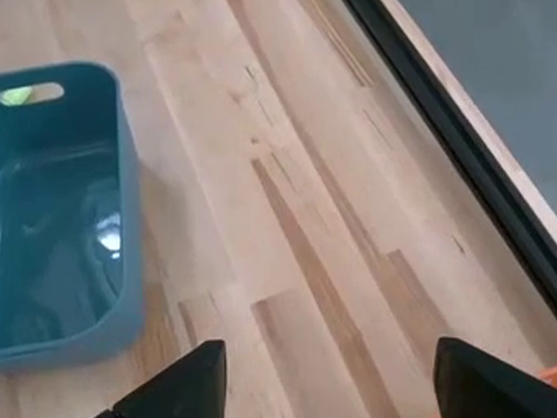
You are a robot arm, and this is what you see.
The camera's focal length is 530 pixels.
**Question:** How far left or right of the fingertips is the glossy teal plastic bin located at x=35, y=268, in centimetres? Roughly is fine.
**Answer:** left 20

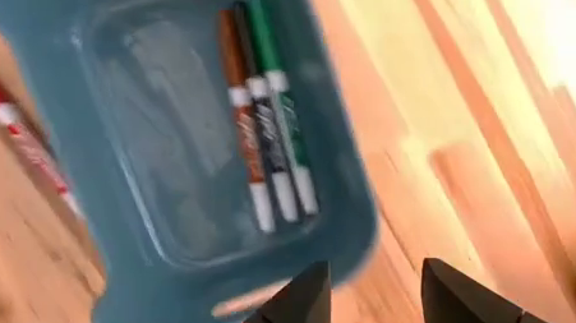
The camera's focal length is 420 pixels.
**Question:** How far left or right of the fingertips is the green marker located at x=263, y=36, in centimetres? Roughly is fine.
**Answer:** left 6

